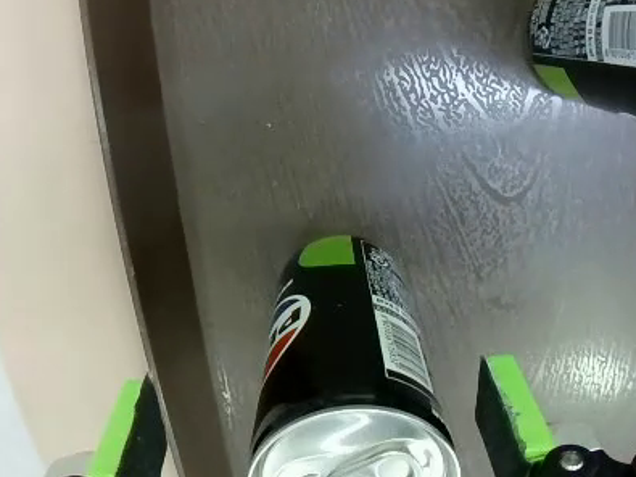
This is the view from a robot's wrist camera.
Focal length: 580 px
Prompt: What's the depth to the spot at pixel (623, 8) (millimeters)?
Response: 128 millimeters

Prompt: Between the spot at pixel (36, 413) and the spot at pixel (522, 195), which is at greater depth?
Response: the spot at pixel (36, 413)

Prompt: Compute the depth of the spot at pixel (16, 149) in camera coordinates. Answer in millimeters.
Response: 220 millimeters

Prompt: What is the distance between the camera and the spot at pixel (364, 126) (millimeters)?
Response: 218 millimeters

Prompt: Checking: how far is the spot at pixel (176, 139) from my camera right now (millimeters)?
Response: 219 millimeters

